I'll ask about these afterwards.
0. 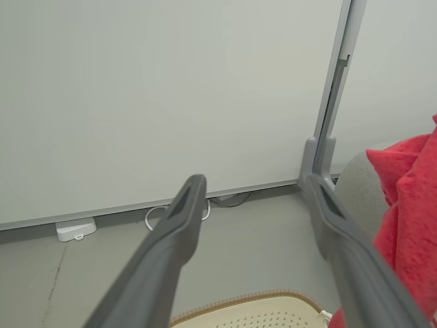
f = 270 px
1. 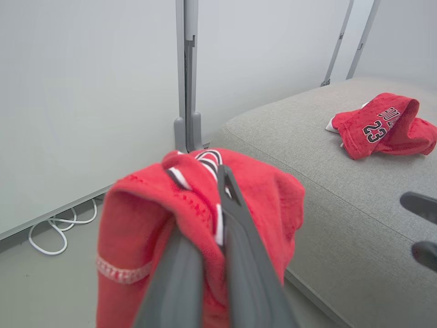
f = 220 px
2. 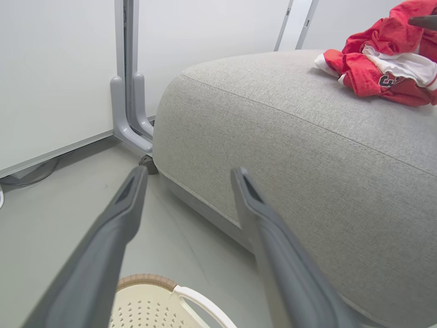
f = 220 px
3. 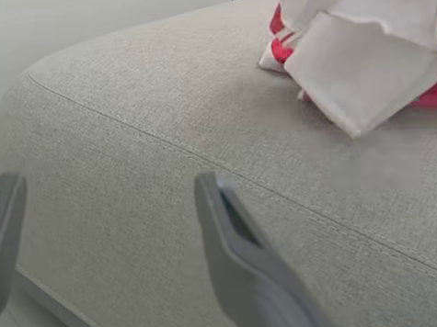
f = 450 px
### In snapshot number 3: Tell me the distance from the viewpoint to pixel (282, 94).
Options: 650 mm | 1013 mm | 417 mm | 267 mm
417 mm

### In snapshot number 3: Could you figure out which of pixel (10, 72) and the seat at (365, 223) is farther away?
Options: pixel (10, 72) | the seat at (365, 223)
pixel (10, 72)

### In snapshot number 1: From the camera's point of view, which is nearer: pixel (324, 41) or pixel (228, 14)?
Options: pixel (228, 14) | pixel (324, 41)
pixel (228, 14)

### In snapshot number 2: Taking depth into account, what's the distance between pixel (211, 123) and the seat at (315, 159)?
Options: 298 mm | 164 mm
164 mm

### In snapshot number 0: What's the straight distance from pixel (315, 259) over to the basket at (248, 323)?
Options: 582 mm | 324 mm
324 mm

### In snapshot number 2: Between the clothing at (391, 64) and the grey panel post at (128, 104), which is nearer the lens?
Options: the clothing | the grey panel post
the clothing

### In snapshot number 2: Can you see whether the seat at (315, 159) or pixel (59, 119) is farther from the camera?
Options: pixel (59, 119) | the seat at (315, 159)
pixel (59, 119)

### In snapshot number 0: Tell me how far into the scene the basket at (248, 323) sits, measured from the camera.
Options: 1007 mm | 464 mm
464 mm

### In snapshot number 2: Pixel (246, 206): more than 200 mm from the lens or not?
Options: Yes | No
No

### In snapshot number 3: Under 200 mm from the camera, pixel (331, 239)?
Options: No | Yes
No

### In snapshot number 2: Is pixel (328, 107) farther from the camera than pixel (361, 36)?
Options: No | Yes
No

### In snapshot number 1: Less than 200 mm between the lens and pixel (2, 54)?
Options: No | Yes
No

